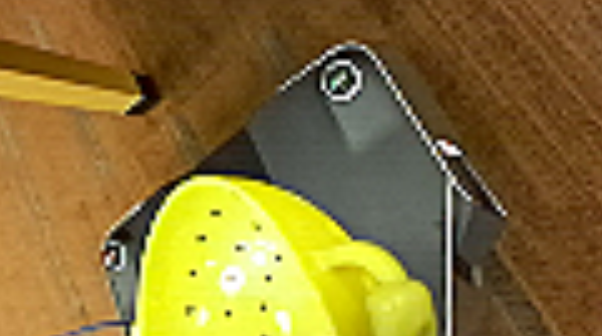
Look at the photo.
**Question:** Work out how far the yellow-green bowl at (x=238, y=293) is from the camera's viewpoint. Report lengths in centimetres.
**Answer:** Around 19.3 cm.

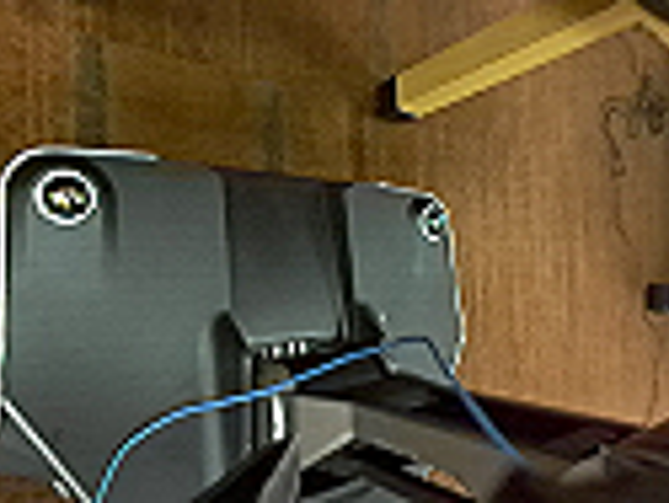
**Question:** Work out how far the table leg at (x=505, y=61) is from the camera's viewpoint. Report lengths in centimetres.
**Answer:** Around 86.1 cm.

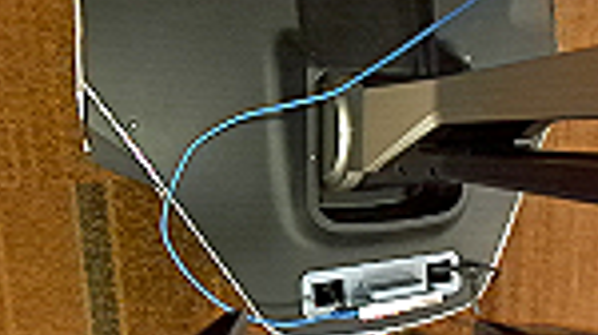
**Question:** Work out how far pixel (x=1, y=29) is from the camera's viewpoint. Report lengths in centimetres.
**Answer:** Around 55.9 cm.

